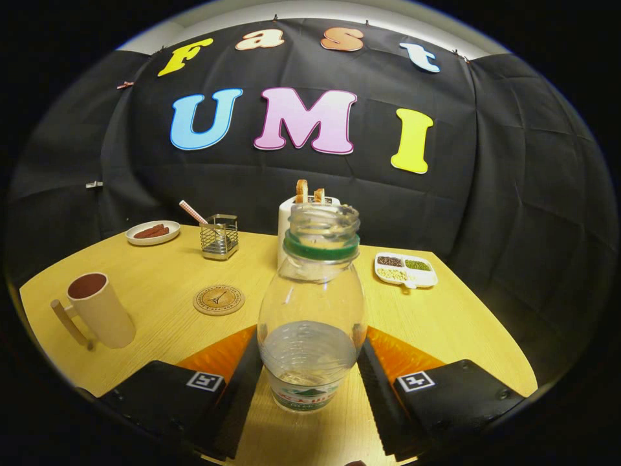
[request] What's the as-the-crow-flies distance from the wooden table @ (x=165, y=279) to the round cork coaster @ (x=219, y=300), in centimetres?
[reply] 15.0 centimetres
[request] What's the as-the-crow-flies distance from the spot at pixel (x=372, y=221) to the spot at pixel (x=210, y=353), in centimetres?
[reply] 72.1 centimetres
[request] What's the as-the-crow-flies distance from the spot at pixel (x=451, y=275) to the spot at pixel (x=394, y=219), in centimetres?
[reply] 34.6 centimetres
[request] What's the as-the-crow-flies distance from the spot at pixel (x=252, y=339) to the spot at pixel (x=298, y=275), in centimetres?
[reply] 6.8 centimetres
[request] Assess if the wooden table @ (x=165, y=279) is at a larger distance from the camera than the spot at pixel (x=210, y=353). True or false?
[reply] true
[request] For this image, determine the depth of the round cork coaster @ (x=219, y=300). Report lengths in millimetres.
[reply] 297 millimetres
